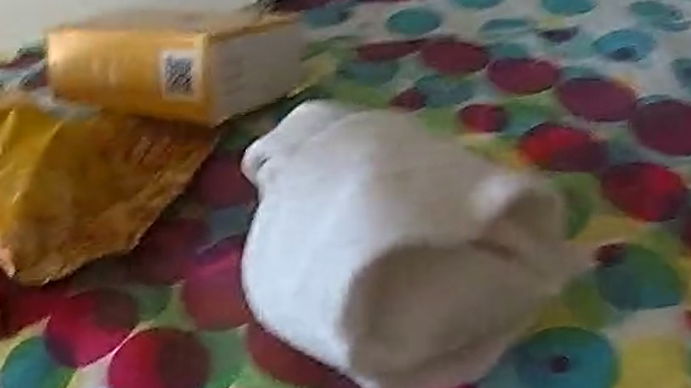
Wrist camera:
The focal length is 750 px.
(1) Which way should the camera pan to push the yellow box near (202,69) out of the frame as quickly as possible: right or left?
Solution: Right.
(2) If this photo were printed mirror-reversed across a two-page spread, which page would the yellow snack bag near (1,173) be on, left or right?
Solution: Right.
